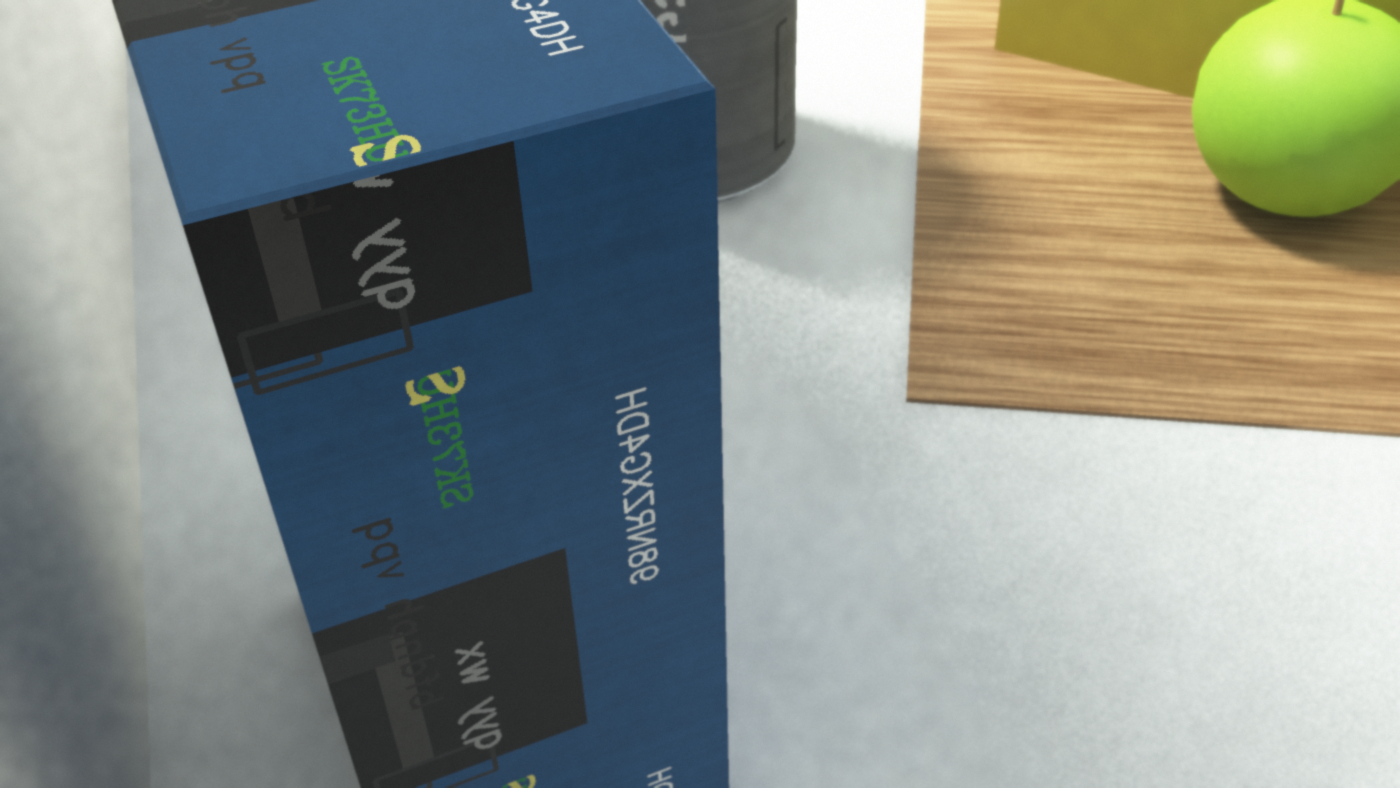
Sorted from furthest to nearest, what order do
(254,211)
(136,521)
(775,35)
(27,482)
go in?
(775,35)
(136,521)
(27,482)
(254,211)

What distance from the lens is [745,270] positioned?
0.412m

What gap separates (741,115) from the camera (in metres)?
0.414

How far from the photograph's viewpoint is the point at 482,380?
0.613 ft

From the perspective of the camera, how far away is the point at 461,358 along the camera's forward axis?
183 mm

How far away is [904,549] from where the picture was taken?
338 millimetres

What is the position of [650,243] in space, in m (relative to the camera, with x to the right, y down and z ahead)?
(-0.006, -0.018, 0.184)

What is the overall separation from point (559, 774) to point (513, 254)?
0.344 ft

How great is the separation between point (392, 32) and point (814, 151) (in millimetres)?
281

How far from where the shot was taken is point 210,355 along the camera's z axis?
0.392 metres

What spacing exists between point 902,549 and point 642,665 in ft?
0.376

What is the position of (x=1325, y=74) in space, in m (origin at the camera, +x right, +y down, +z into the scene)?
(0.158, -0.081, 0.383)

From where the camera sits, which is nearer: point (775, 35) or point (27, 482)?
point (27, 482)

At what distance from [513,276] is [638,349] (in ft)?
0.074

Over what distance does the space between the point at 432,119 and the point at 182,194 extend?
28mm

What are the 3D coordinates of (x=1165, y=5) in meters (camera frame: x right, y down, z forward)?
(0.139, -0.116, 0.453)

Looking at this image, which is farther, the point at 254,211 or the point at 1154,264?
the point at 1154,264

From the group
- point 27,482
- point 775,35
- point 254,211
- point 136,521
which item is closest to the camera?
point 254,211

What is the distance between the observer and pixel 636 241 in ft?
0.600

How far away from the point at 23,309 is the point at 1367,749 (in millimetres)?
269

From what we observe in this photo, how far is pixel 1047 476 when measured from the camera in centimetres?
35.3

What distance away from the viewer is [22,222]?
0.294m

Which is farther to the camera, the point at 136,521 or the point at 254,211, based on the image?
the point at 136,521
